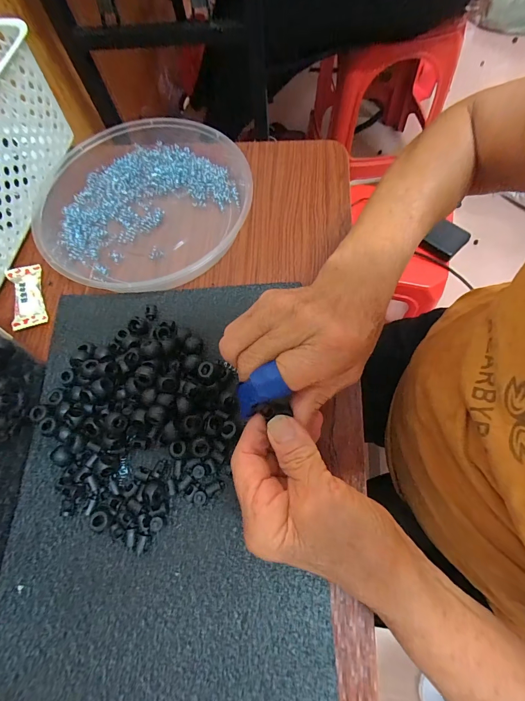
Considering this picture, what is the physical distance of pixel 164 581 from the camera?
24.0cm

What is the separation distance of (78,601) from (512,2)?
214.4cm

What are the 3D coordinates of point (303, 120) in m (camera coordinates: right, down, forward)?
(0.142, -0.790, 1.113)

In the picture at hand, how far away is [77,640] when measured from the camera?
9.05 inches

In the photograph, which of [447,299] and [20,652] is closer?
[20,652]

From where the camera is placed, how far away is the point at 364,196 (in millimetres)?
689

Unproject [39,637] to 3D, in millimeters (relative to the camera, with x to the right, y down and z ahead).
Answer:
(-161, 206, 233)

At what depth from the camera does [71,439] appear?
26.2cm

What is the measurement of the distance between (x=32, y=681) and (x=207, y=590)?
131mm

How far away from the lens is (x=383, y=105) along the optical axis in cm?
112.4

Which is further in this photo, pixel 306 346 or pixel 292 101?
pixel 292 101

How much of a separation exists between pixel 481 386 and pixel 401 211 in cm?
15.0

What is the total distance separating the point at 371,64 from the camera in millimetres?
725

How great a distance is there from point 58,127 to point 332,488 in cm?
51.4

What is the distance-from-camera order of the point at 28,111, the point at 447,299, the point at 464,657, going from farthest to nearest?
the point at 447,299, the point at 28,111, the point at 464,657

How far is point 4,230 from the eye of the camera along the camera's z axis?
0.357 metres

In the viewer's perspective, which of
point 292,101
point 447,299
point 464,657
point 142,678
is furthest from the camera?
point 292,101

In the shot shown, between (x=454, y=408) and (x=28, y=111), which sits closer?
(x=454, y=408)

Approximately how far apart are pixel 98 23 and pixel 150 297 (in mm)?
651

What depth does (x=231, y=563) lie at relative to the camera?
0.241 metres

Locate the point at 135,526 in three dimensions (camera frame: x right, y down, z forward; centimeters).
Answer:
(-9.7, 13.5, 24.7)

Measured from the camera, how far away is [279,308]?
0.627 ft

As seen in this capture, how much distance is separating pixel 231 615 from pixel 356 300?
0.772 feet
